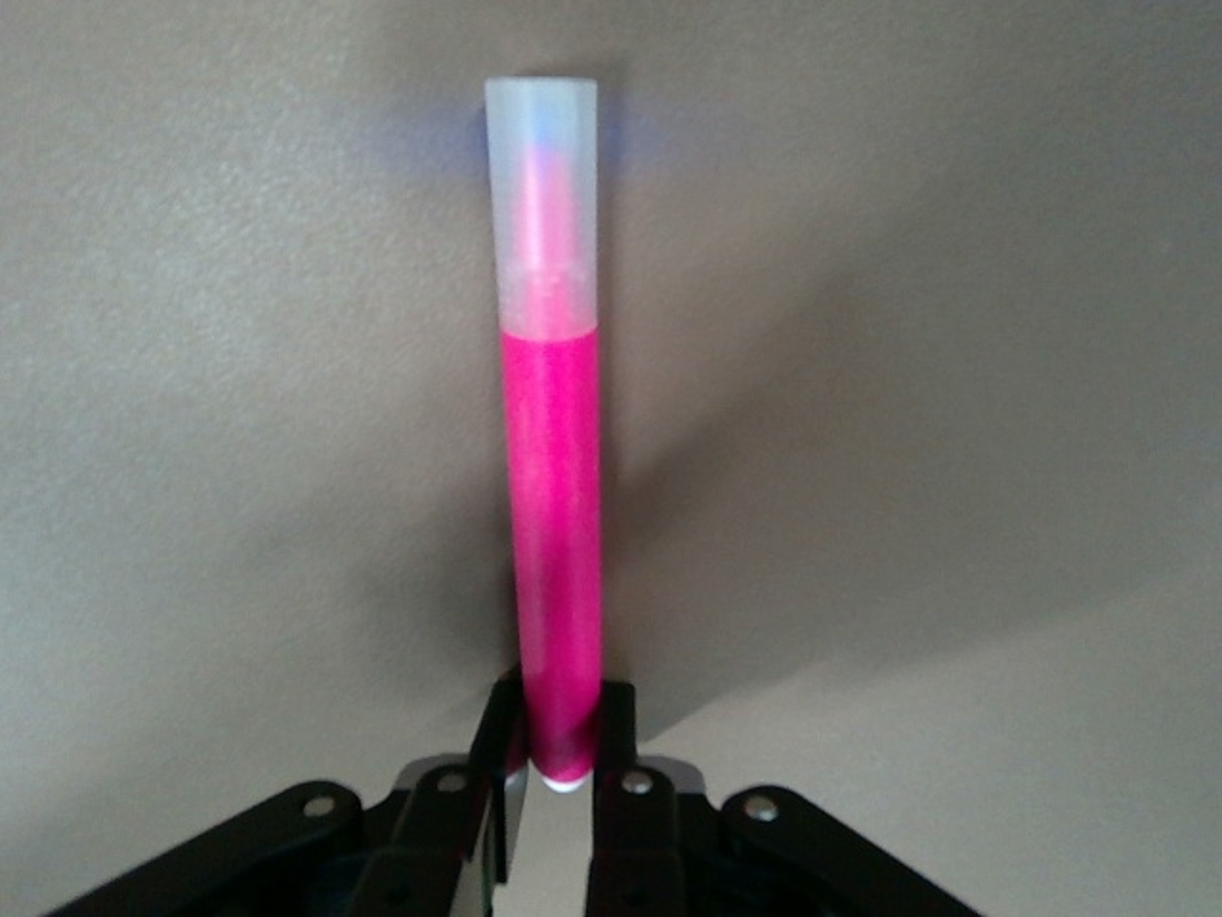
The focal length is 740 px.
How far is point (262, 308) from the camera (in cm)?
11.8
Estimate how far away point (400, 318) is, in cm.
11.9
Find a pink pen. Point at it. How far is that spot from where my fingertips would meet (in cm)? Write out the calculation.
Where the fingertips would meet: pixel (567, 730), depth ≈ 16.4 cm
Pink pen: pixel (541, 119), depth ≈ 9.2 cm
Forward = object depth - fingertip depth = 9.2 - 16.4 = -7.2 cm
Right of the fingertips ≈ 0.2 cm
Down from the fingertips ≈ -10.2 cm
Total distance = sqrt(forward^2 + right^2 + down^2) = sqrt((-7.2)^2 + 0.2^2 + (-10.2)^2) = 12.5 cm
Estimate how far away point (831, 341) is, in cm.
12.2
